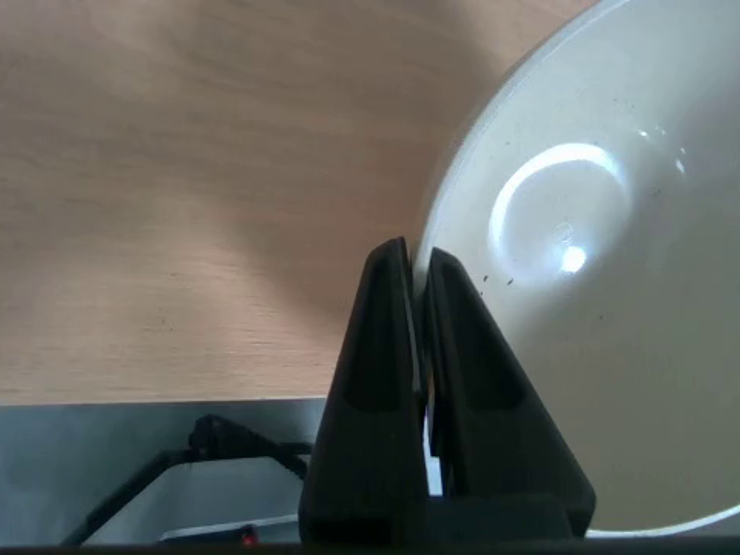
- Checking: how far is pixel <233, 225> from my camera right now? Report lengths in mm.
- 162 mm
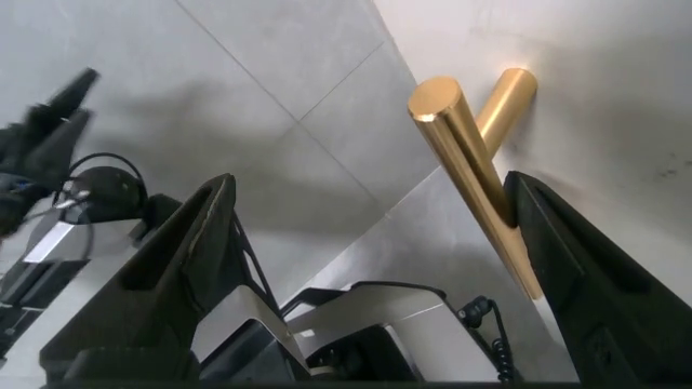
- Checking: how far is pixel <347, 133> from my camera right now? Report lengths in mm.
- 694 mm
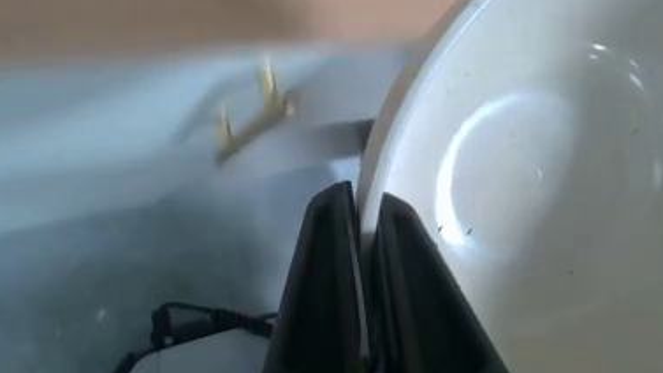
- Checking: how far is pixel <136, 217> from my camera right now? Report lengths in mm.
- 917 mm
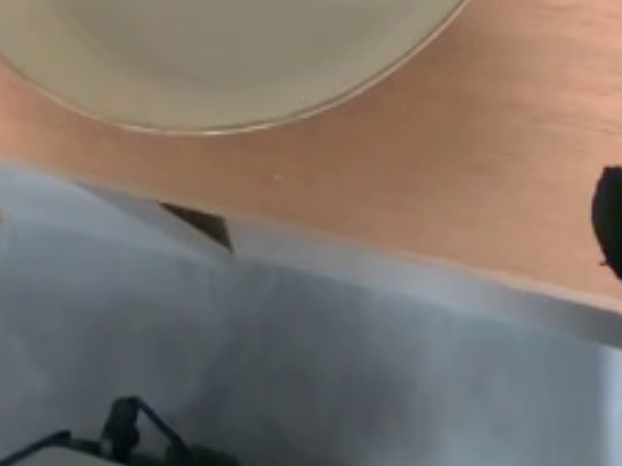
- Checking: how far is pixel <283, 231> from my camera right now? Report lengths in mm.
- 228 mm
